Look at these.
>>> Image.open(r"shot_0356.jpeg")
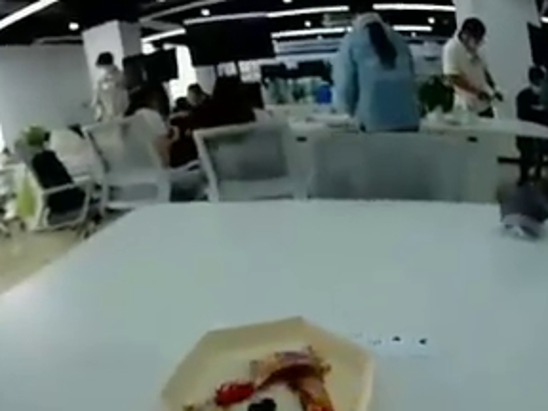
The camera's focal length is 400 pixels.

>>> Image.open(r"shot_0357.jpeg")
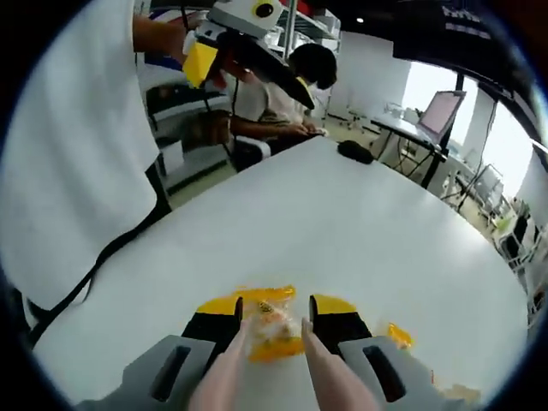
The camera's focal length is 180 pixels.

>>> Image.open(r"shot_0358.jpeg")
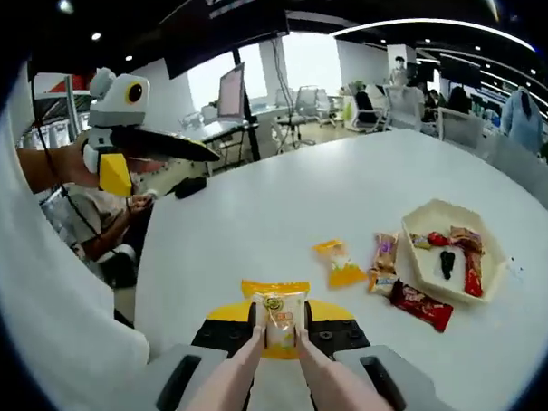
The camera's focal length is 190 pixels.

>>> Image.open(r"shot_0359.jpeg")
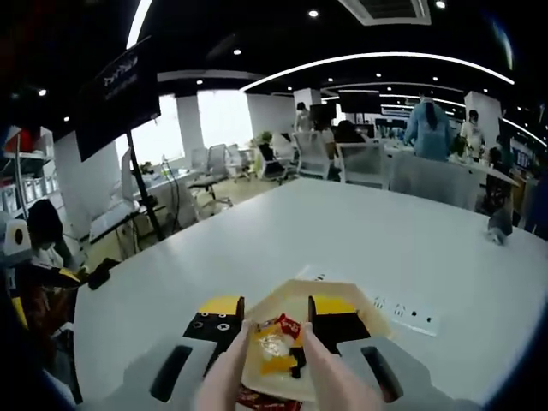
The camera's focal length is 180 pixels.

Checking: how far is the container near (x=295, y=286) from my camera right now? 28.8 cm.
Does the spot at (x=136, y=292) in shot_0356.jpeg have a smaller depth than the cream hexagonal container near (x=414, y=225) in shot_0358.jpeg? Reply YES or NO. NO.
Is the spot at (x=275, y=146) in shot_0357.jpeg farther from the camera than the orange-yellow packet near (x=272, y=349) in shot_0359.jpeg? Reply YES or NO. YES.
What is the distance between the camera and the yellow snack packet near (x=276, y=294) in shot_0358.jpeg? 12.8 cm.
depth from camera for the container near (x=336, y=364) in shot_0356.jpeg 40.6 cm.
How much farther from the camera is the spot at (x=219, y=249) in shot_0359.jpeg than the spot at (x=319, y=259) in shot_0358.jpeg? 21.0 cm.
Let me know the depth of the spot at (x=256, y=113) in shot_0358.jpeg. 193.1 cm.
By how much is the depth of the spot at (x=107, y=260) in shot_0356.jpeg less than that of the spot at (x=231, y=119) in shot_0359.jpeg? 402.0 cm.
